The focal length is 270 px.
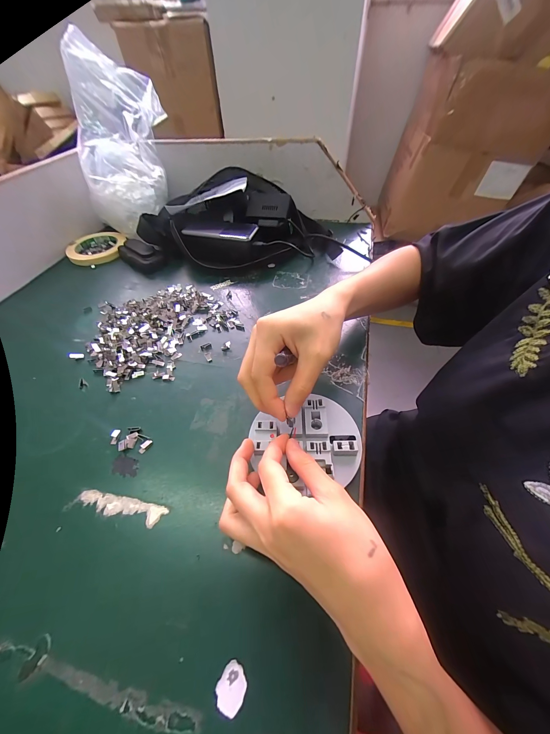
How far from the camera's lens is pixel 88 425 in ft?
0.934

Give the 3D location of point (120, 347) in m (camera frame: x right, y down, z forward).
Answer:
(-0.198, -0.025, 0.340)

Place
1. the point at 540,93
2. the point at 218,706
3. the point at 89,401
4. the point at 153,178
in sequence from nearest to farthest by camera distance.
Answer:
1. the point at 218,706
2. the point at 89,401
3. the point at 153,178
4. the point at 540,93

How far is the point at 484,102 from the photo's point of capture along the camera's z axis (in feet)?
2.923

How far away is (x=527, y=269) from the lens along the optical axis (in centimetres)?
22.3

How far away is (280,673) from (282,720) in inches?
0.71

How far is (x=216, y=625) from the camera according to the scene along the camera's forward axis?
0.602ft

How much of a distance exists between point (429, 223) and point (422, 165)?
25.5 cm

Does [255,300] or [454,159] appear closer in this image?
[255,300]

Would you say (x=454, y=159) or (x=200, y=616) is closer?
(x=200, y=616)

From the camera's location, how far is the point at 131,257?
478 millimetres

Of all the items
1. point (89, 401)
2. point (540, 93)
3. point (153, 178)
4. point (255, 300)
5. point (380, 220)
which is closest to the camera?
point (89, 401)

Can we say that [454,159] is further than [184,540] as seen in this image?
Yes

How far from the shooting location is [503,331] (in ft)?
0.735

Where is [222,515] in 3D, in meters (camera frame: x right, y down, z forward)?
(-0.039, 0.111, 0.199)

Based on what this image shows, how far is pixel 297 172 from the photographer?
0.507 meters

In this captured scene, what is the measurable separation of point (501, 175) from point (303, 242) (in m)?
1.121

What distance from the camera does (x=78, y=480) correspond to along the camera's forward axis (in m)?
0.247

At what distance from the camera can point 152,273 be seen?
1.542 ft

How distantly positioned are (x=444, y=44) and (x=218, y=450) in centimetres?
149.2

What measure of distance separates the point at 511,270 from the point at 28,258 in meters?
0.719

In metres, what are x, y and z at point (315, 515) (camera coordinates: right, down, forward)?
(0.025, 0.091, 0.163)

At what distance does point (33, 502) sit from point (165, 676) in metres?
0.178
